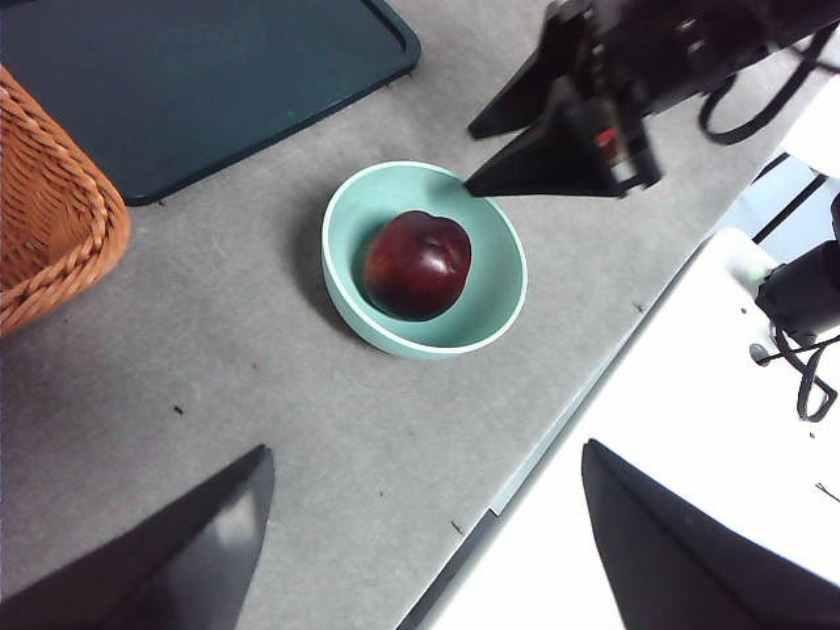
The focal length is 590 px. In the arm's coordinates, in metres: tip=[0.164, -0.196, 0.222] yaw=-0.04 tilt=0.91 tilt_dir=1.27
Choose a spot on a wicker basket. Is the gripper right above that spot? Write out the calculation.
Wicker basket: pixel (66, 226)
Spot straight below the gripper: (303, 572)
Gap right in the picture ~ -0.130 m
Gap up in the picture ~ 0.139 m
Picture right, in the arm's axes = (cos(yaw), sin(yaw)) = (cos(-0.04), sin(-0.04)) = (0.999, -0.040)
Picture up, in the arm's axes = (-sin(yaw), cos(yaw)) = (0.040, 0.999)
Move = gap right * picture right + gap up * picture up = -0.130 * (0.999, -0.040) + 0.139 * (0.040, 0.999) = (-0.124, 0.144) m
Goal = tip + move = (0.164, -0.196) + (-0.124, 0.144) = (0.040, -0.052) m
Length of the move = sqrt((-0.124)**2 + 0.144**2) = 0.190 m
Lined up (within 0.02 m)? 0.190 >= 0.02, so no
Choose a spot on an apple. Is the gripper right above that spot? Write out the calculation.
Apple: pixel (418, 256)
Spot straight below the gripper: (303, 572)
Gap right in the picture ~ 0.040 m
Gap up in the picture ~ 0.156 m
Picture right, in the arm's axes = (cos(yaw), sin(yaw)) = (cos(-0.04), sin(-0.04)) = (0.999, -0.040)
Picture up, in the arm's axes = (-sin(yaw), cos(yaw)) = (0.040, 0.999)
Move = gap right * picture right + gap up * picture up = 0.040 * (0.999, -0.040) + 0.156 * (0.040, 0.999) = (0.046, 0.154) m
Goal = tip + move = (0.164, -0.196) + (0.046, 0.154) = (0.210, -0.042) m
Length of the move = sqrt(0.046**2 + 0.154**2) = 0.161 m
Lined up (within 0.02 m)? 0.161 >= 0.02, so no
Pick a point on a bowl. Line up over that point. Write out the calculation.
Bowl: pixel (389, 189)
Spot straight below the gripper: (303, 572)
Gap right in the picture ~ 0.026 m
Gap up in the picture ~ 0.211 m
Picture right, in the arm's axes = (cos(yaw), sin(yaw)) = (cos(-0.04), sin(-0.04)) = (0.999, -0.040)
Picture up, in the arm's axes = (-sin(yaw), cos(yaw)) = (0.040, 0.999)
Move = gap right * picture right + gap up * picture up = 0.026 * (0.999, -0.040) + 0.211 * (0.040, 0.999) = (0.034, 0.210) m
Goal = tip + move = (0.164, -0.196) + (0.034, 0.210) = (0.198, 0.014) m
Length of the move = sqrt(0.034**2 + 0.210**2) = 0.213 m
Lined up before moving (within 0.02 m)? 0.213 >= 0.02, so no
